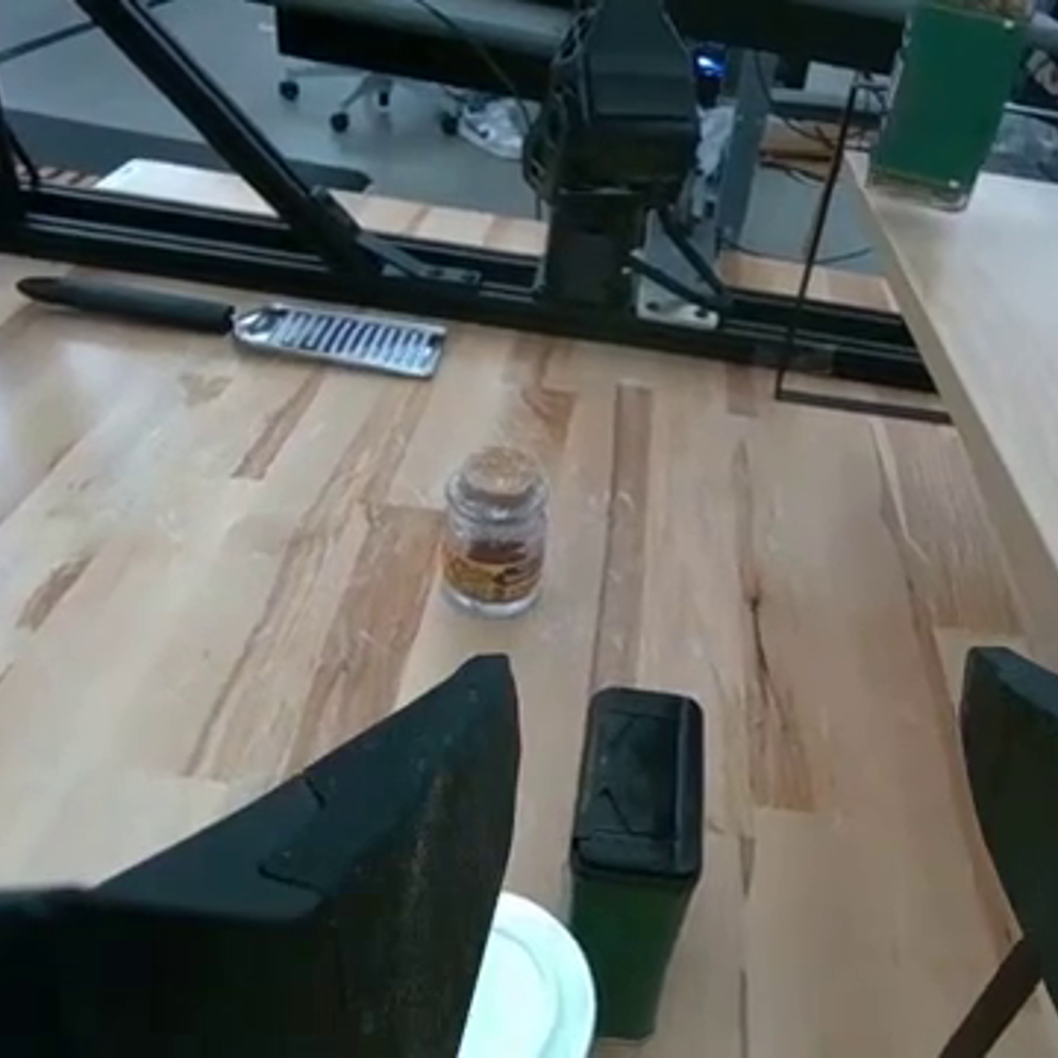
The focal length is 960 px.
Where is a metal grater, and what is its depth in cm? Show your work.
Pixel: (395, 348)
Edges: (233, 324), (440, 353)
Size in pixels = sqrt((440 - 233)**2 + (353 - 324)**2) = 209 px
True size ~ 11.6 cm
Depth = focal length * true size / size in pixels = 960 * 11.6 / 209 = 53.3 cm
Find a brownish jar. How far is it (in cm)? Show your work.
Pixel: (495, 489)
Edges: (489, 616), (501, 449)
Size in pixels = sqrt((501 - 489)**2 + (616 - 449)**2) = 167 px
True size ~ 6.8 cm
Depth = focal length * true size / size in pixels = 960 * 6.8 / 167 = 39.1 cm
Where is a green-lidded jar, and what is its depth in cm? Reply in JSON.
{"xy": [645, 739], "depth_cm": 24.9}
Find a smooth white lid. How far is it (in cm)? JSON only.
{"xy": [533, 1000], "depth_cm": 16.3}
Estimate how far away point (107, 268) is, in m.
0.578
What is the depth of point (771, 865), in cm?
32.0
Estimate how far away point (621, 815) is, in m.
0.229
